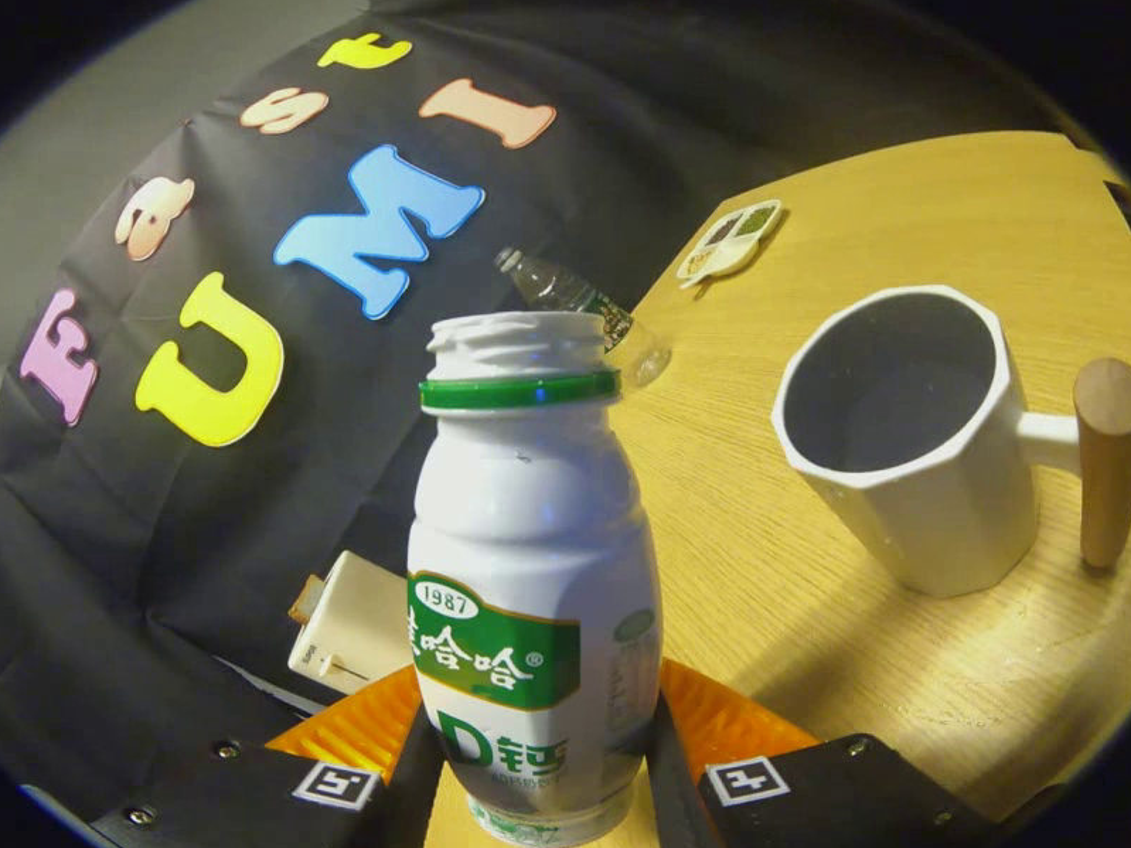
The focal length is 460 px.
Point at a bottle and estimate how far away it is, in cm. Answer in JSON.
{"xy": [532, 554], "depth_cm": 7.7}
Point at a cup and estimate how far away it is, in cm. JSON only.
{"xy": [942, 508], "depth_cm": 6.5}
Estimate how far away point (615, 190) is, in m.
0.748
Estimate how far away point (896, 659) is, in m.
0.110
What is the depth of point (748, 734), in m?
0.085
